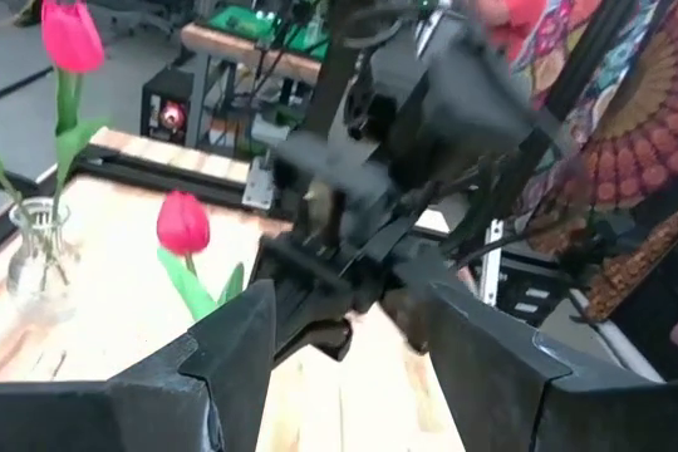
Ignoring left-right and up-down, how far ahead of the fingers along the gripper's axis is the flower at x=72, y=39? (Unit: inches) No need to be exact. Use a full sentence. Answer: Depth-wise, along the approach, the flower at x=72, y=39 lies in front of the fingers by 8 inches.
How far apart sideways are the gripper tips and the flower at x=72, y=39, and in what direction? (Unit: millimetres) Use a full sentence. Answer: Taken left-right from the claw, the flower at x=72, y=39 is located 175 millimetres left.
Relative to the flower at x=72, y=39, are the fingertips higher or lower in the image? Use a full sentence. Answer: In the image, the fingertips appear lower than the flower at x=72, y=39.
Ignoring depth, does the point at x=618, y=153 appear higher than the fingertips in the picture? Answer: Yes.
